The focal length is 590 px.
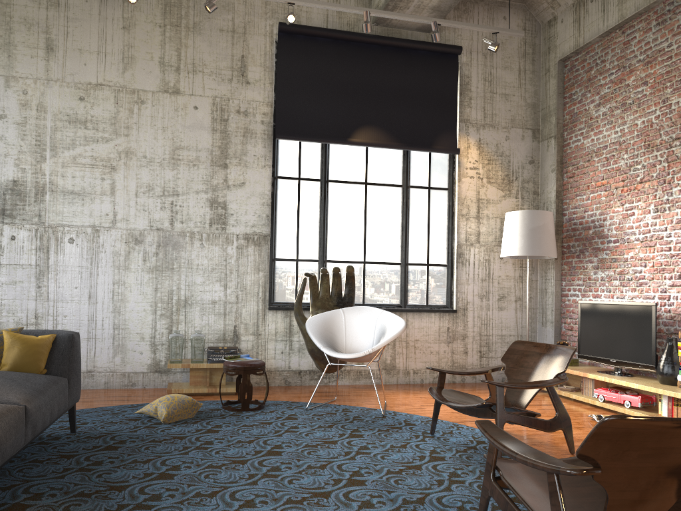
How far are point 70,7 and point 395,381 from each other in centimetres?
594

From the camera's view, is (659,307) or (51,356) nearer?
(51,356)

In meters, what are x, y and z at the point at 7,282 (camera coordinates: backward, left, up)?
(-6.57, 3.71, -0.09)

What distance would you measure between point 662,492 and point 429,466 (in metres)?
1.96

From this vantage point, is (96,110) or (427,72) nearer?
(96,110)

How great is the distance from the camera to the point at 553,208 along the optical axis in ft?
26.0

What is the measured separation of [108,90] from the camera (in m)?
6.87

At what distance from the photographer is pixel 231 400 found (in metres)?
6.27

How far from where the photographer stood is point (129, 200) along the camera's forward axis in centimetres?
690

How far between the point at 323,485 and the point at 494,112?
613 cm

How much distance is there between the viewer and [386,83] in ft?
25.3

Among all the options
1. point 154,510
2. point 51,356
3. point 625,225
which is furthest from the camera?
point 625,225

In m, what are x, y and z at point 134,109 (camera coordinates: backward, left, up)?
(-6.94, 2.43, 1.94)

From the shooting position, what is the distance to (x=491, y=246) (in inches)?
317

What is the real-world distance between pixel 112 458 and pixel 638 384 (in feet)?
15.5

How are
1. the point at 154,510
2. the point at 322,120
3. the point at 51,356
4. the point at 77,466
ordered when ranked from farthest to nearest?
the point at 322,120
the point at 51,356
the point at 77,466
the point at 154,510

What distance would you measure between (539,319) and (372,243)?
8.51 ft

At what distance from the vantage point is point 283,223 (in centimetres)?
745

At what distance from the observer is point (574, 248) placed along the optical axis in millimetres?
7631

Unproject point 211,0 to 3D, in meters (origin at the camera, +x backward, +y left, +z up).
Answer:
(-6.16, 1.35, 2.86)

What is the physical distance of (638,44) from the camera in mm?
6631

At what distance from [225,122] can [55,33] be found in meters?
2.11

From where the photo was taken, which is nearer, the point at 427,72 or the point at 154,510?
the point at 154,510
